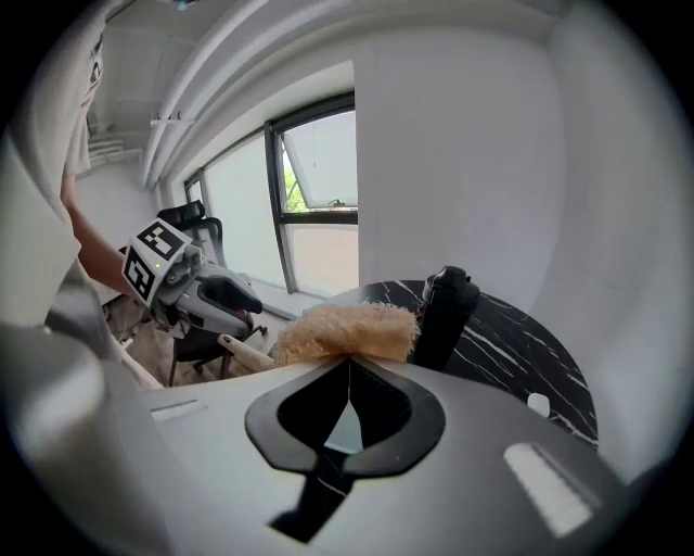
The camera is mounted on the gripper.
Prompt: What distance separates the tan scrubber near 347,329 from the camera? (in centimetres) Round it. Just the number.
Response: 11

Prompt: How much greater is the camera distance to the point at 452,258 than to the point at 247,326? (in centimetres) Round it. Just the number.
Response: 55

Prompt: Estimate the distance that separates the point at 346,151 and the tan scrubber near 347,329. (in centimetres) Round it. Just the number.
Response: 132

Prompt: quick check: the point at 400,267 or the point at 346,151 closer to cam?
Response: point at 400,267

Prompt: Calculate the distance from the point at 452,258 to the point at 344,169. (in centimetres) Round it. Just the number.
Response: 98

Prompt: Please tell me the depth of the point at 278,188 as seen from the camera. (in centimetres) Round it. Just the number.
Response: 135

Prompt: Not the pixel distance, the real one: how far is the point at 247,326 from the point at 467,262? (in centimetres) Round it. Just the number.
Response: 90

